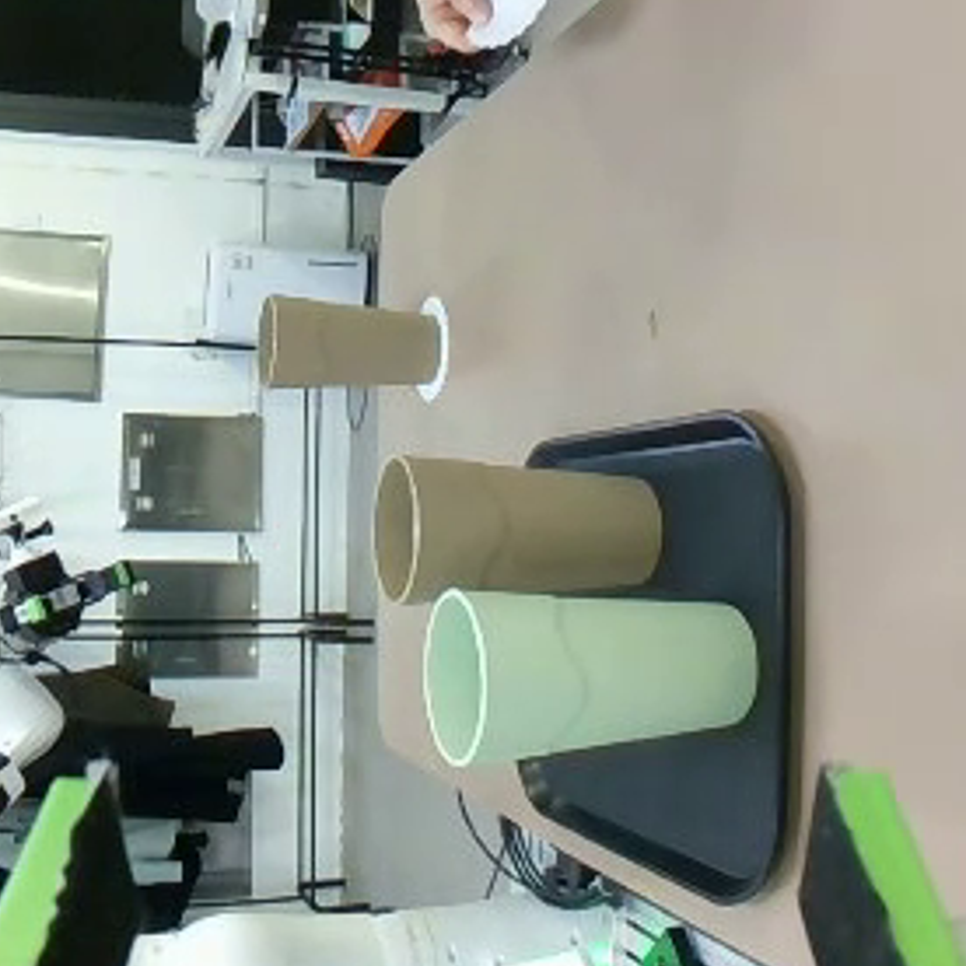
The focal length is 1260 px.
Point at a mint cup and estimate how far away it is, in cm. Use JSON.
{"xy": [526, 673], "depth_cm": 58.1}
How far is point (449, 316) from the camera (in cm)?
112.4
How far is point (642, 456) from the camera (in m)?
0.761
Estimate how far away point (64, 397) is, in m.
4.483
